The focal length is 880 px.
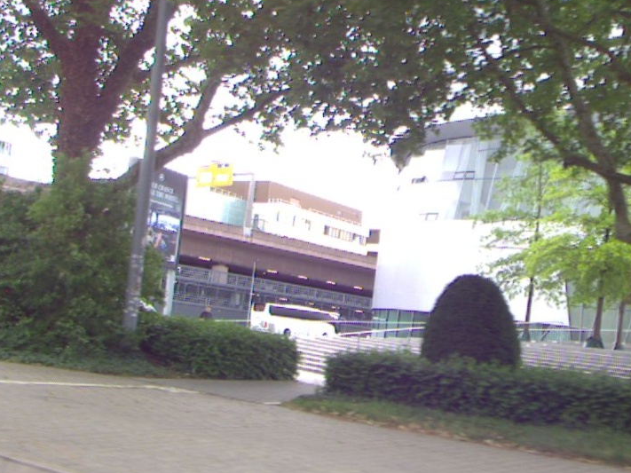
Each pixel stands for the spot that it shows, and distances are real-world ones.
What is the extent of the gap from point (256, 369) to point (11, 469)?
1228 cm

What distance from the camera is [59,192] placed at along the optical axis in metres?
18.4

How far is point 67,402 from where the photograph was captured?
1105 centimetres

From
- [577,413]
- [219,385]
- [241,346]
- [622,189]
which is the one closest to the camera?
[577,413]

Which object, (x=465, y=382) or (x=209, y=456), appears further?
(x=465, y=382)

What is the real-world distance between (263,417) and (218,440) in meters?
2.95

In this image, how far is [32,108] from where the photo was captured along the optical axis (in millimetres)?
22022

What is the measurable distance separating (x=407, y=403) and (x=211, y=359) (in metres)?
4.82

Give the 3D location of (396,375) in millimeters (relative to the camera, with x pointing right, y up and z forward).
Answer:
(1434, -2380, 15329)

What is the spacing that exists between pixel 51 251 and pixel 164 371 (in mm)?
3171

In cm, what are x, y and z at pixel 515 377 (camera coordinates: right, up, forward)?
(339, -229, 1446)

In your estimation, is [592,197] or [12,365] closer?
[12,365]

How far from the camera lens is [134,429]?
942 centimetres

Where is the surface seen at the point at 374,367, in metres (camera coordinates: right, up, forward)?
(1.09, -2.29, 15.75)

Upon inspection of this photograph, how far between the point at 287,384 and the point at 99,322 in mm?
4129

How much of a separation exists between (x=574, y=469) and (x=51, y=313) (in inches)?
514

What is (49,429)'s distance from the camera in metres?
8.86

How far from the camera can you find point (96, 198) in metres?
18.6

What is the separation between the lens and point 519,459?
419 inches

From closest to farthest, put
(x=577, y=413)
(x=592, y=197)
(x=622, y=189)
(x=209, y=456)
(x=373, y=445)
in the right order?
(x=209, y=456) → (x=373, y=445) → (x=577, y=413) → (x=622, y=189) → (x=592, y=197)

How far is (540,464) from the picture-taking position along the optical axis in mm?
10275

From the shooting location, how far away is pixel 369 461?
8.87m

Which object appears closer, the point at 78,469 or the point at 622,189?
the point at 78,469
